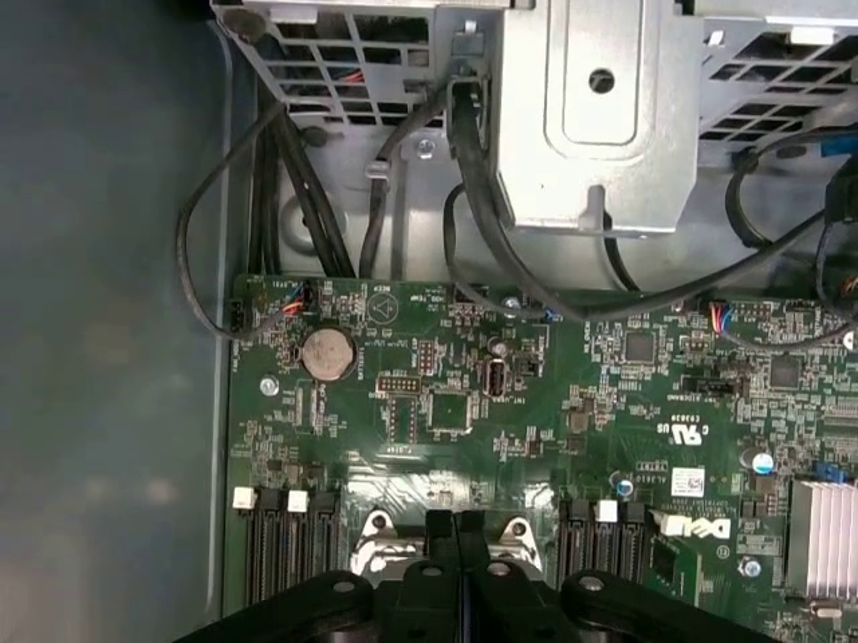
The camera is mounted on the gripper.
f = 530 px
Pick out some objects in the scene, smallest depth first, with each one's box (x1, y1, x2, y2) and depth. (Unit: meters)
1. black cable: [450, 87, 823, 322], 0.143 m
2. black cable: [725, 127, 858, 248], 0.195 m
3. black cable: [358, 86, 446, 279], 0.195 m
4. silver metal heatsink: [787, 481, 858, 599], 0.200 m
5. black memory slot: [618, 502, 648, 583], 0.206 m
6. black memory slot: [594, 522, 619, 575], 0.208 m
7. black memory slot: [556, 500, 595, 587], 0.208 m
8. black memory slot: [245, 512, 261, 604], 0.209 m
9. black cable: [442, 184, 546, 320], 0.210 m
10. black memory slot: [287, 513, 310, 587], 0.210 m
11. black memory slot: [311, 493, 339, 576], 0.210 m
12. black memory slot: [260, 512, 280, 600], 0.211 m
13. green circuit board: [224, 276, 858, 643], 0.212 m
14. black cable: [603, 212, 641, 292], 0.212 m
15. black cable: [273, 113, 355, 279], 0.214 m
16. black cable: [272, 126, 339, 276], 0.220 m
17. silver metal bracket: [365, 159, 391, 182], 0.220 m
18. black cable: [248, 137, 265, 275], 0.224 m

